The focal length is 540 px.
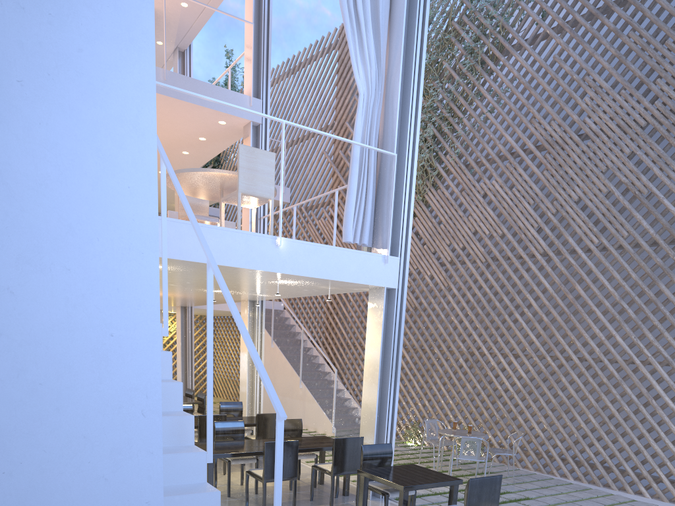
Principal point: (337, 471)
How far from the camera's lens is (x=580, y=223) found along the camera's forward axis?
389cm

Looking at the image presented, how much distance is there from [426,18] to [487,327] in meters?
2.32

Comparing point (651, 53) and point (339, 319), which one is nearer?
point (651, 53)

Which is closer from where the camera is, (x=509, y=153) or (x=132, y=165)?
(x=132, y=165)

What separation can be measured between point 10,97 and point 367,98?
113 inches

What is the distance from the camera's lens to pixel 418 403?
17.3 ft

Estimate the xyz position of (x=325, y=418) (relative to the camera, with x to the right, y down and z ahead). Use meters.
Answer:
(-0.12, -0.54, 5.53)

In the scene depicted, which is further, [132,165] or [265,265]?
[265,265]

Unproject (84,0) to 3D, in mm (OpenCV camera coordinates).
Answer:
(-234, -435, 501)

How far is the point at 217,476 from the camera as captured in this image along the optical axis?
363 centimetres

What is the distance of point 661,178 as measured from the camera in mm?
3474

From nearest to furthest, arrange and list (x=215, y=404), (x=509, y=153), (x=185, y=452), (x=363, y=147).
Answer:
1. (x=185, y=452)
2. (x=363, y=147)
3. (x=509, y=153)
4. (x=215, y=404)

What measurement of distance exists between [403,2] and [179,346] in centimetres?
414

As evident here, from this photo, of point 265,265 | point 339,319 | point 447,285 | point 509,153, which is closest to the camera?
point 265,265

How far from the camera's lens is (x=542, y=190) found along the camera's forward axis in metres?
4.16

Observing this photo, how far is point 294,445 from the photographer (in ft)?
9.11

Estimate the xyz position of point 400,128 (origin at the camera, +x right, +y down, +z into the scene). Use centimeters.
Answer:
(34, -183, 291)

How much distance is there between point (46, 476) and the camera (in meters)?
0.57

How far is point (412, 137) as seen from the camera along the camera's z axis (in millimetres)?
2882

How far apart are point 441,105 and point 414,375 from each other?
233 centimetres

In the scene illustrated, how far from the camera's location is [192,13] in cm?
488

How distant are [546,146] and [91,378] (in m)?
4.54

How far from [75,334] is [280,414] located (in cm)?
66
